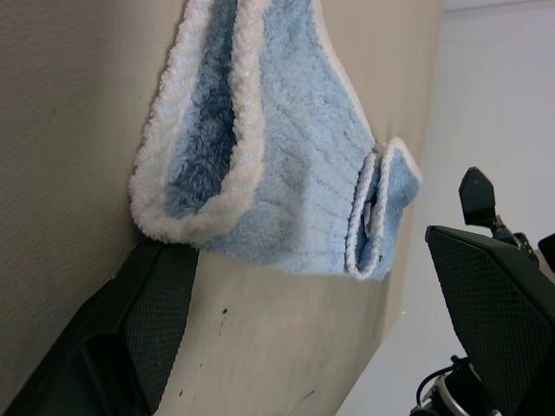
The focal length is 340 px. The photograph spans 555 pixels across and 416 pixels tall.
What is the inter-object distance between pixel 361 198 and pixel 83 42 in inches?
6.97

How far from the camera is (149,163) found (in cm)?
8.1

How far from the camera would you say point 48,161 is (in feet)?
0.215

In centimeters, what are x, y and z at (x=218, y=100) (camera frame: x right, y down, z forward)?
(-1.6, -2.9, 9.0)

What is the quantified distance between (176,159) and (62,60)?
1.20 inches

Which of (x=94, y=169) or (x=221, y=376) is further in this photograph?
(x=221, y=376)

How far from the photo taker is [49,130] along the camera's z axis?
65 millimetres

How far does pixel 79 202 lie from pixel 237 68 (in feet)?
0.154

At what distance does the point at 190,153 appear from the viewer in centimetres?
8.7

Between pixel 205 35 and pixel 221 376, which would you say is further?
pixel 221 376

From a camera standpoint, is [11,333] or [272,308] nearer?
[11,333]

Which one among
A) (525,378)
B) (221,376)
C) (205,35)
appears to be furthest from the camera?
(221,376)

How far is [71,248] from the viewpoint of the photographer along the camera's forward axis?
0.234 feet

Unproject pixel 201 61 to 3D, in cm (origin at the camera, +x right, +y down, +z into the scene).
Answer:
(-1.9, -3.8, 8.7)

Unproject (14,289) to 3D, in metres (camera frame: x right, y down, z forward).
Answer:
(-0.050, 0.015, 0.064)

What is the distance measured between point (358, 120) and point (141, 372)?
0.553 ft

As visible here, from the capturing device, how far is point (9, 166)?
60mm

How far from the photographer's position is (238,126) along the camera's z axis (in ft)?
0.268

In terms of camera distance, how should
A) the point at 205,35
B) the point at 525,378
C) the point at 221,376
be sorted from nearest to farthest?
the point at 525,378 < the point at 205,35 < the point at 221,376

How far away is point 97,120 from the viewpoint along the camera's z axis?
2.85 inches

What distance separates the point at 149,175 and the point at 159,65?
0.027 m

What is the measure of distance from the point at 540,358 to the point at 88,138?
0.096m

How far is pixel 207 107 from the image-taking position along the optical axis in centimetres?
8.9
